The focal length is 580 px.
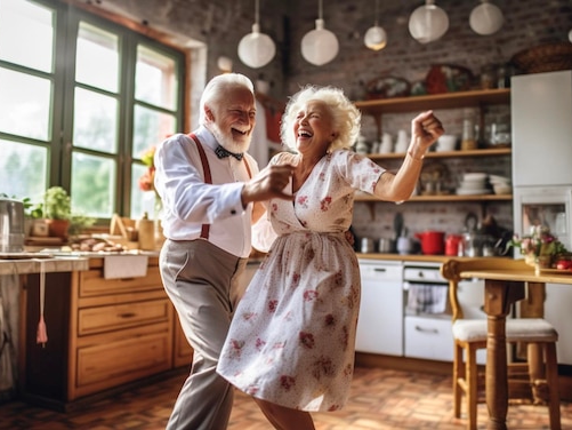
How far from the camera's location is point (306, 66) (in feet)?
19.6

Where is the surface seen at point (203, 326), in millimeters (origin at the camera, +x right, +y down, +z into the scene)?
(-268, 364, 1906)

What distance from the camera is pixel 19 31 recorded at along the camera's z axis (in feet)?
12.3

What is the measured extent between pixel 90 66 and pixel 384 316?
2.91m

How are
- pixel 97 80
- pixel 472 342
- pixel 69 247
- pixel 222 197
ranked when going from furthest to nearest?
pixel 97 80
pixel 69 247
pixel 472 342
pixel 222 197

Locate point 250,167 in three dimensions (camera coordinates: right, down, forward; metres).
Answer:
(-0.14, -0.18, 2.26)

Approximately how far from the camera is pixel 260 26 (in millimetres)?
5669

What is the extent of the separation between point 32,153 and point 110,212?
29.6 inches

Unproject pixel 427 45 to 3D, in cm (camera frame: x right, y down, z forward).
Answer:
(129, -154, 534)

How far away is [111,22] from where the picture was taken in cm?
435

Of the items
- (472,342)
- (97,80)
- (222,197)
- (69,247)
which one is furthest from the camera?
(97,80)

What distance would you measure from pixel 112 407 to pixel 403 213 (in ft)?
10.3

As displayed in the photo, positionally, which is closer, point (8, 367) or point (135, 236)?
point (8, 367)

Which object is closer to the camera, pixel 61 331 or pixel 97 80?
pixel 61 331

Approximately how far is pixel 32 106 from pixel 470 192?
3.38 m

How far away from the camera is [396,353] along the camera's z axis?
4562 mm

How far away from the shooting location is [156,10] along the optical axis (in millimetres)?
4515

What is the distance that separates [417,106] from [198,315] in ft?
12.7

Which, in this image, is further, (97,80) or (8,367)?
(97,80)

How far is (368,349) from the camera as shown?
4.68 meters

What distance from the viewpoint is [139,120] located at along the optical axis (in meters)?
4.64

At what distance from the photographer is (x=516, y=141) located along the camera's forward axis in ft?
14.0

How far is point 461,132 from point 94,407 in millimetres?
3675
